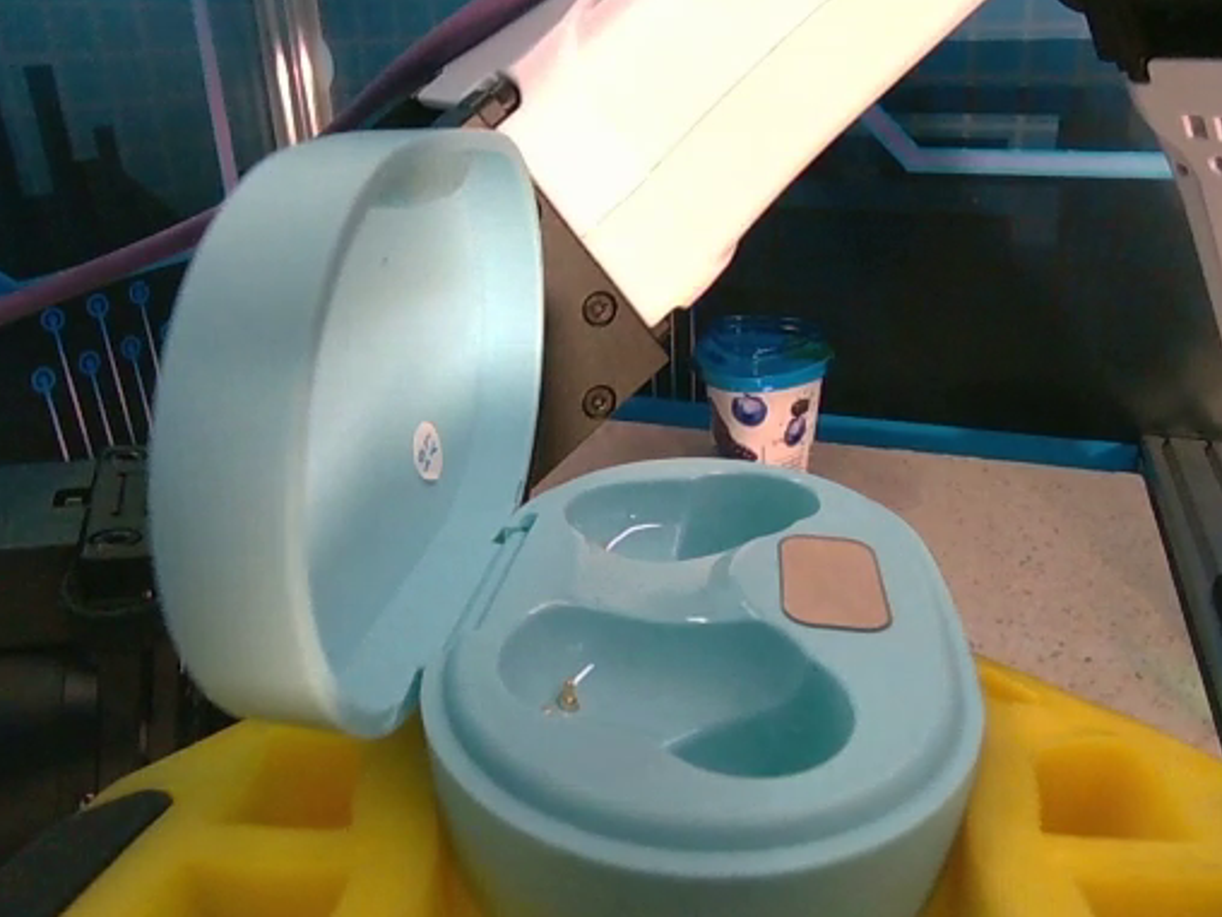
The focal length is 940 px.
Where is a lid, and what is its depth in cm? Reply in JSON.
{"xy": [749, 352], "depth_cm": 60.4}
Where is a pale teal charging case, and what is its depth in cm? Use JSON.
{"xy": [797, 735], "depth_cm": 6.4}
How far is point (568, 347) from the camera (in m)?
0.17
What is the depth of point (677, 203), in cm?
17.3
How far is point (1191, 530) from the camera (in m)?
0.58
